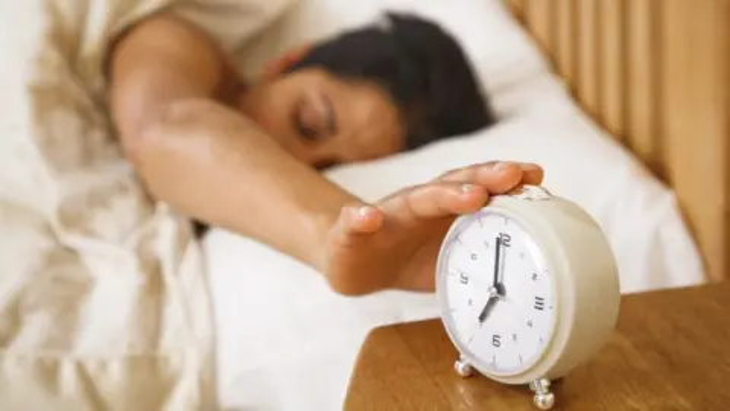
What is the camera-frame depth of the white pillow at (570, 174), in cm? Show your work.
Edges: (357, 164), (696, 283)
Actual span across the line of sight ~ 37.6 cm
Span in pixels = sqrt((696 - 357)**2 + (283 - 164)**2) = 359 px
Focal length ~ 880 px
Depth = focal length * actual span / span in pixels = 880 * 37.6 / 359 = 92.2 cm
